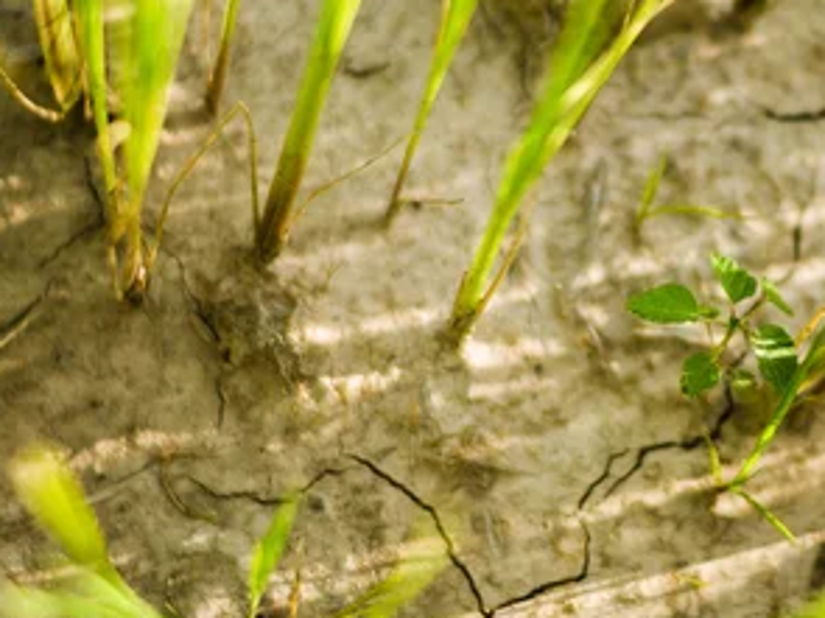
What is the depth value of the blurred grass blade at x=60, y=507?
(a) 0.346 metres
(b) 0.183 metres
(a) 0.346 metres

